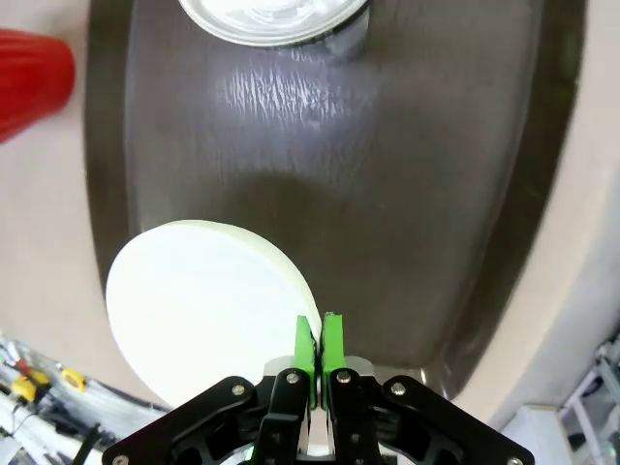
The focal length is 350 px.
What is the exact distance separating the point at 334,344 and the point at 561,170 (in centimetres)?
18.2

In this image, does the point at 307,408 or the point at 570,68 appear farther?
the point at 570,68

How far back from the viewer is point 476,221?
0.206 meters

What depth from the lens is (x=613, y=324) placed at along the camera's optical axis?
1.217m

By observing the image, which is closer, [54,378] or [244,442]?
[244,442]

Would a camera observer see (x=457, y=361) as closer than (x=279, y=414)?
No

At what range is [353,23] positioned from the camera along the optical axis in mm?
163

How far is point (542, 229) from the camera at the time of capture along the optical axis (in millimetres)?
203

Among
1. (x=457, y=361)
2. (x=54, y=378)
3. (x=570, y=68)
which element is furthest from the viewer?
(x=54, y=378)

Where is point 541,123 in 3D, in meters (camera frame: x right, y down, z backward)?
(0.129, -0.067, -0.164)

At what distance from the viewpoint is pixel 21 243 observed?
26.6 centimetres

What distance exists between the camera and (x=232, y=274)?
0.495 feet

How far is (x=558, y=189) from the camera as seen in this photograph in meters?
0.189

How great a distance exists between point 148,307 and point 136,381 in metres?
0.232

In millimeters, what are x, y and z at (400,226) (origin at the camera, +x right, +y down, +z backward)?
(53, -9, -213)

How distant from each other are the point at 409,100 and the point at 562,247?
150 mm

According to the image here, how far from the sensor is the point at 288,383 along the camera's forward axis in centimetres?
9.9

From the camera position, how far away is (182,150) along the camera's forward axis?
20.7cm

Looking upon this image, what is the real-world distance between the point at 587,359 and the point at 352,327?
1807 mm

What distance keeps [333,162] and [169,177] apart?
10.8 centimetres

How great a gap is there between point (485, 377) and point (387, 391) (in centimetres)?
22.4

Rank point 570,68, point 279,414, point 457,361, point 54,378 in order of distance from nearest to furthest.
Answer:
point 279,414 → point 570,68 → point 457,361 → point 54,378

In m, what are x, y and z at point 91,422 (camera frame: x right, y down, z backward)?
(-0.569, 0.465, -0.682)
